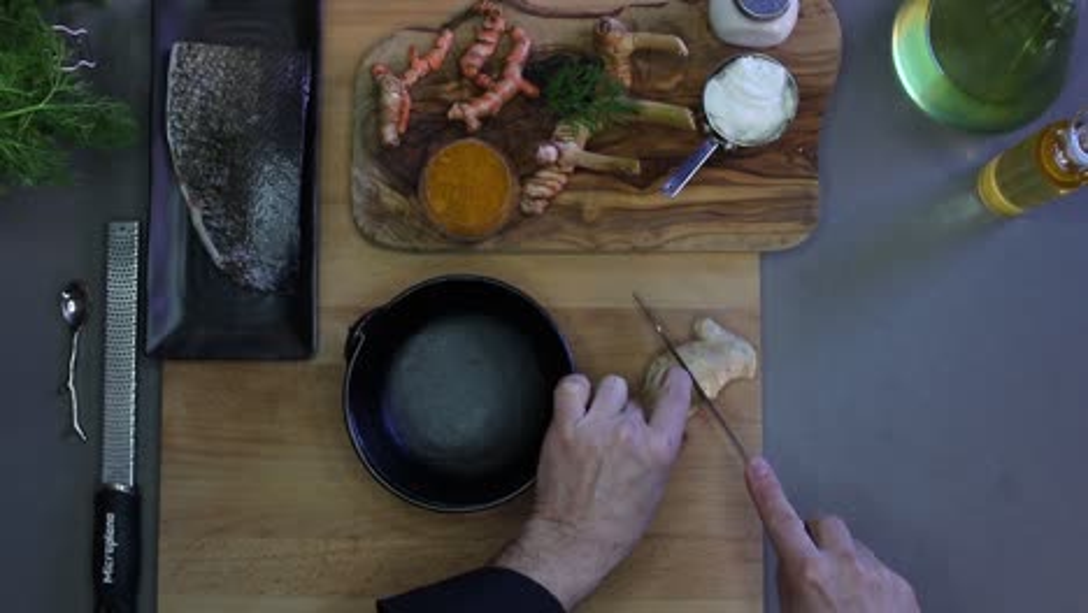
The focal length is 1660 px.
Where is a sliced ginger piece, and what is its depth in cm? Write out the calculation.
Location: (705, 361)
Edge pixels: (642, 384), (752, 347)
Apparent size = √((752 − 642)² + (384 − 347)²) = 116 px
Real size ≈ 8.7 cm
Depth = focal length × real size / apparent size = 1660 × 8.7 / 116 = 124.5 cm
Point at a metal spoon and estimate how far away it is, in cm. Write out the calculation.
Location: (77, 326)
Edge pixels: (73, 282), (84, 442)
Apparent size = √((84 − 73)² + (442 − 282)²) = 160 px
Real size ≈ 12.5 cm
Depth = focal length × real size / apparent size = 1660 × 12.5 / 160 = 129.7 cm
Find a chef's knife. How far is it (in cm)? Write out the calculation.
Location: (693, 379)
Edge pixels: (633, 293), (747, 463)
Apparent size = √((747 − 633)² + (463 − 293)²) = 205 px
Real size ≈ 15.4 cm
Depth = focal length × real size / apparent size = 1660 × 15.4 / 205 = 124.7 cm
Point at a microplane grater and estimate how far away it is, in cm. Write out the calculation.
Location: (122, 354)
Edge pixels: (117, 484), (124, 221)
Apparent size = √((124 − 117)² + (484 − 221)²) = 263 px
Real size ≈ 20.1 cm
Depth = focal length × real size / apparent size = 1660 × 20.1 / 263 = 126.9 cm
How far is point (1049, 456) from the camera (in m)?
1.28
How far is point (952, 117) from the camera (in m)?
1.29
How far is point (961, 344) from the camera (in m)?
1.29
